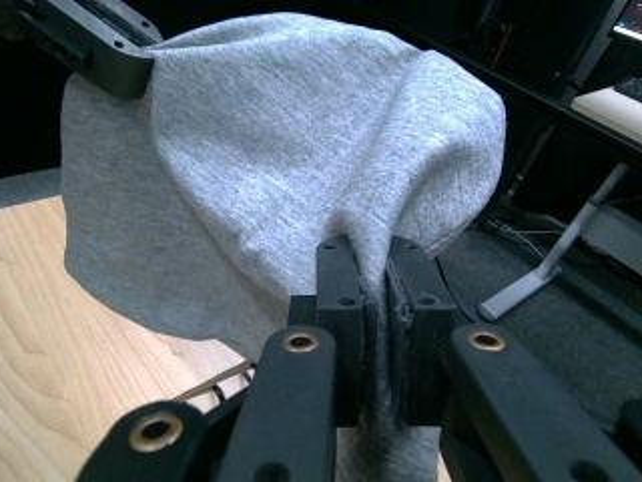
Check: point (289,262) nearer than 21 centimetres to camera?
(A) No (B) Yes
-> B
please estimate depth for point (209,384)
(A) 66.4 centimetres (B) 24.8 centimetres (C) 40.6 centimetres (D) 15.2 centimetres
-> C
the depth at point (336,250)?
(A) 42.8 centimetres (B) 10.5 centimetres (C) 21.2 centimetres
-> B
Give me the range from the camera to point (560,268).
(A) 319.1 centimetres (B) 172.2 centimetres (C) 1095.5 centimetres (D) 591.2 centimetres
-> B
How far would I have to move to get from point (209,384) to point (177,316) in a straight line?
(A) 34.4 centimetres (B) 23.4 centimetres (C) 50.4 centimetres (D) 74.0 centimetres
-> B
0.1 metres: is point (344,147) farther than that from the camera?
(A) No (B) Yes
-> B
